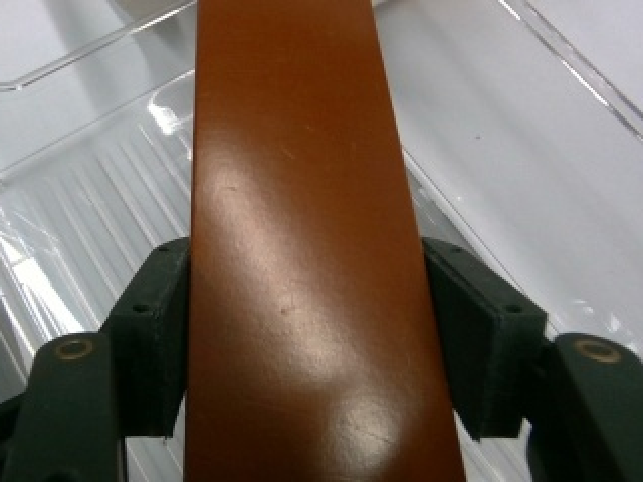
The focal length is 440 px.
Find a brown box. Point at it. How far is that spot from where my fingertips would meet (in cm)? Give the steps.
Where the fingertips would meet: pixel (300, 274), depth ≈ 11.2 cm
Brown box: pixel (304, 264), depth ≈ 8.8 cm
Ahead = object depth - fingertip depth = 8.8 - 11.2 = -2.4 cm
Right of the fingertips ≈ -0.1 cm
Down from the fingertips ≈ -0.4 cm
Total distance = √(ahead² + right² + down²) = √((-2.4)² + (-0.1)² + (-0.4)²) = 2.4 cm
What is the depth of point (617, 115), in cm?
18.4
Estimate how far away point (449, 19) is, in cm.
19.5
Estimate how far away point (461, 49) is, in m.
0.19
